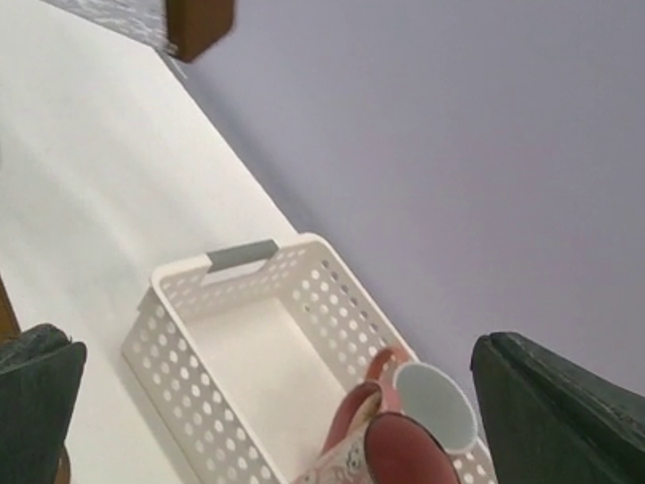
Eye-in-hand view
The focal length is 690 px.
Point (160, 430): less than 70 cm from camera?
Yes.
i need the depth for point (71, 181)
62.2 cm.
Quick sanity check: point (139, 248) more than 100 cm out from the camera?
No.
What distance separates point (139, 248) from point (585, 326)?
40.8 cm.
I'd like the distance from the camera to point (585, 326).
63.1 cm.
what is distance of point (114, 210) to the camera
63.0 cm.
